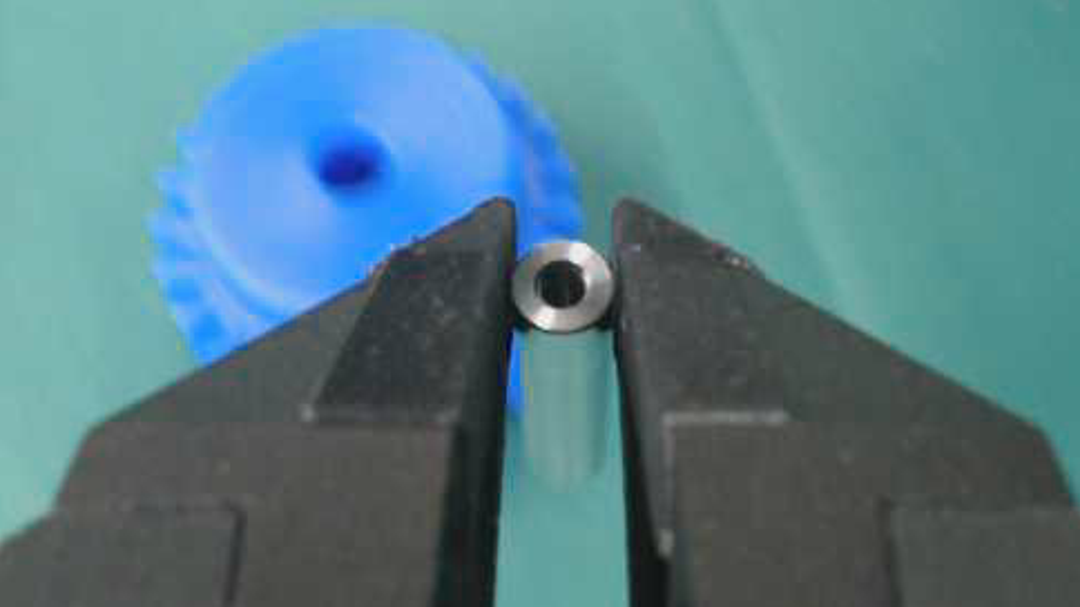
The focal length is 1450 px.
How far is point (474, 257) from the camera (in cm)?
12.8
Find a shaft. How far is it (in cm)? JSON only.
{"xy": [561, 286], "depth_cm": 14.6}
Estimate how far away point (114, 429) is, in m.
0.093
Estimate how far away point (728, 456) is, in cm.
9.3
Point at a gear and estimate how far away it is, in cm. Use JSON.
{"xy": [302, 197], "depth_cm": 25.4}
